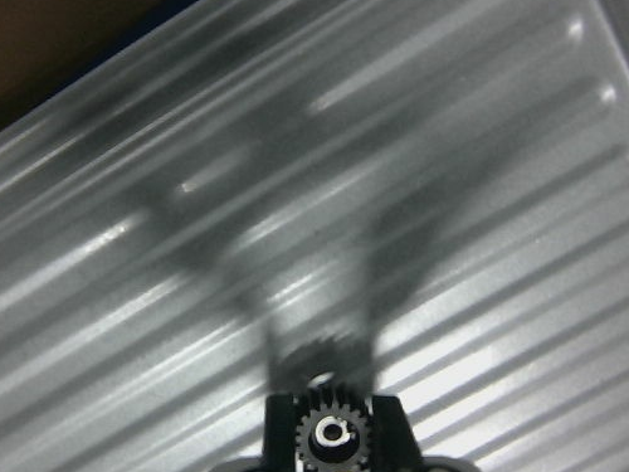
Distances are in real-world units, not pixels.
Point [462, 273] and point [225, 20]: distance?
3.6 inches
Which object has the greater depth, point [225, 20] or point [468, 394]?
point [468, 394]
Point [63, 27] — depth?
5.5 inches
Which one is closer to the lens, point [462, 273] or point [391, 452], in this image?
point [391, 452]
Say the depth of point [395, 452].
5.1 inches
Is the gap between the camera and point [571, 282] smaller than 10 inches? Yes or no?
yes
Quick check: how far is point [63, 27] from point [391, 452]?
5.0 inches
